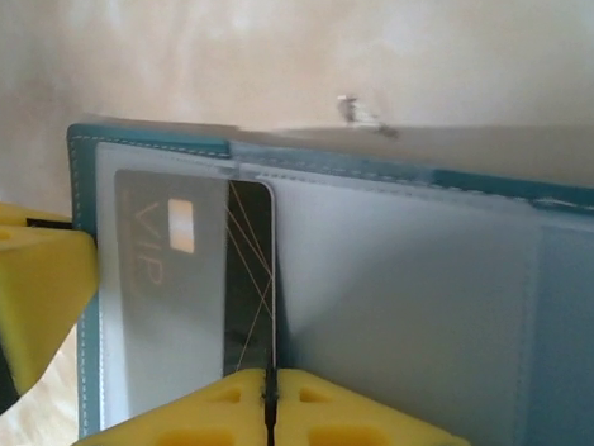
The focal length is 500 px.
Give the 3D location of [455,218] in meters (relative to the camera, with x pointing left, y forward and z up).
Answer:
(-0.025, 0.080, 0.001)

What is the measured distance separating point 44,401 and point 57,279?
0.313ft

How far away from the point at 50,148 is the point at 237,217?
0.257ft

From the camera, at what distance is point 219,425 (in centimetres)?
7.0

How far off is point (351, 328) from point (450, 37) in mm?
53

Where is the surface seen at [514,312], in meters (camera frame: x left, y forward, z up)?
(-0.033, 0.078, -0.014)

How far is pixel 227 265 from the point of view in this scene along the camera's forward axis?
0.108m

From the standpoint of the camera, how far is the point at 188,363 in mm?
122

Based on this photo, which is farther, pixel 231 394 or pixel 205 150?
pixel 205 150

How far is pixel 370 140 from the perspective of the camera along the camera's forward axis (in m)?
0.087

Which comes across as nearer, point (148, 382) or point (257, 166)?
point (257, 166)

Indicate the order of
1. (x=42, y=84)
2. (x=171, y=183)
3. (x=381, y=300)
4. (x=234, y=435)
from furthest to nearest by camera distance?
(x=42, y=84)
(x=171, y=183)
(x=381, y=300)
(x=234, y=435)

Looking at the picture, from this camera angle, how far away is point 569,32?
0.067m

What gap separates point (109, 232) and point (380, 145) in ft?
0.261

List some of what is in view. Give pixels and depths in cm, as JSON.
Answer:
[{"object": "black VIP credit card", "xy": [252, 265], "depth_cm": 10.3}]

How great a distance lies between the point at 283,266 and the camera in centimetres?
10.0

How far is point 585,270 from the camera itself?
7.2 centimetres

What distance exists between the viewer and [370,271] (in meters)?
0.090
